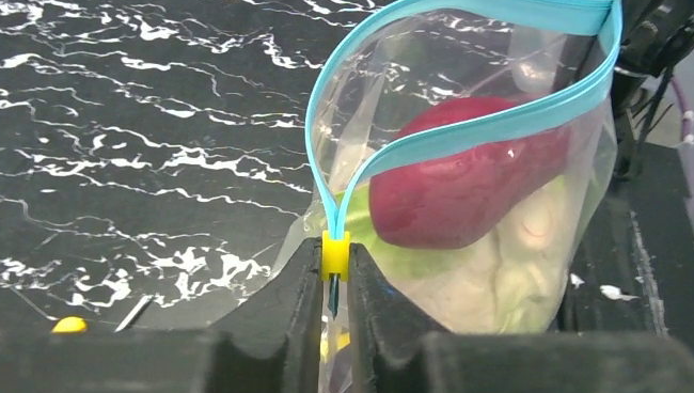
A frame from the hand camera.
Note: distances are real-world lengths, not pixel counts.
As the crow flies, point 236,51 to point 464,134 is 42.2 cm.
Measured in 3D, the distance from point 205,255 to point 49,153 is 18.0 cm.
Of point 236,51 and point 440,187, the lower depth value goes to point 440,187.
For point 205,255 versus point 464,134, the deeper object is point 205,255.
